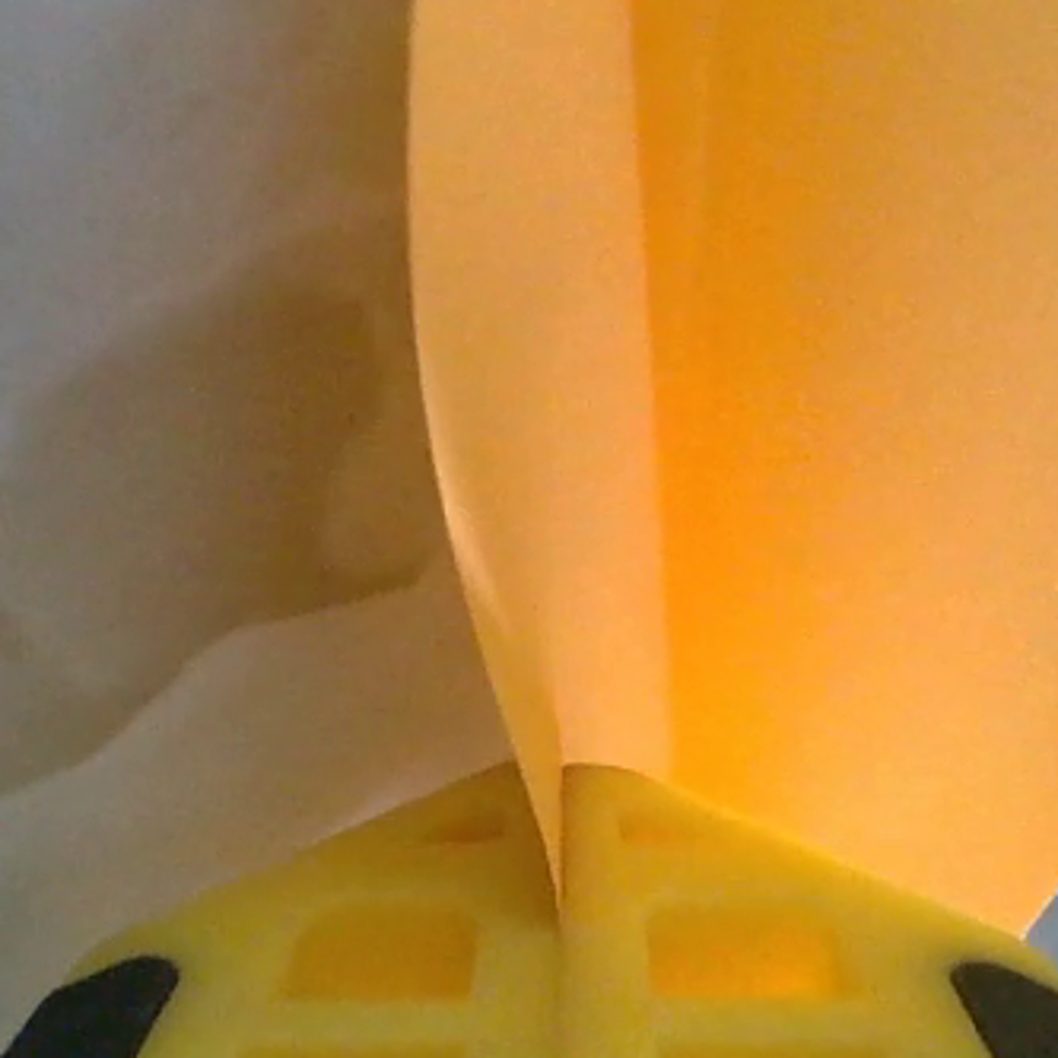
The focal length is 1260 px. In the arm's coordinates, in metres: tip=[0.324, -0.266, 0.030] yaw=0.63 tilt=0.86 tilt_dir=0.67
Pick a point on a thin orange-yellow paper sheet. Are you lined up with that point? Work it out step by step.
Thin orange-yellow paper sheet: pixel (999, 106)
Spot straight below the gripper: (429, 743)
Offset right in the image ≈ 0.038 m
Offset up in the image ≈ 0.050 m
Image right, in the arm's axes = (cos(yaw), sin(yaw)) = (cos(0.63), sin(0.63)) = (0.808, 0.589)
Image up, in the arm's axes = (-sin(yaw), cos(yaw)) = (-0.589, 0.808)
Move = offset right · image right + offset up · image up = 0.038 · (0.808, 0.589) + 0.050 · (-0.589, 0.808) = (0.001, 0.063) m
Target = tip + move = (0.324, -0.266) + (0.001, 0.063) = (0.325, -0.203) m
Length of the move = √(0.001² + 0.063²) = 0.063 m
Lined up (within 0.02 m)? 0.063 ≥ 0.02, so no
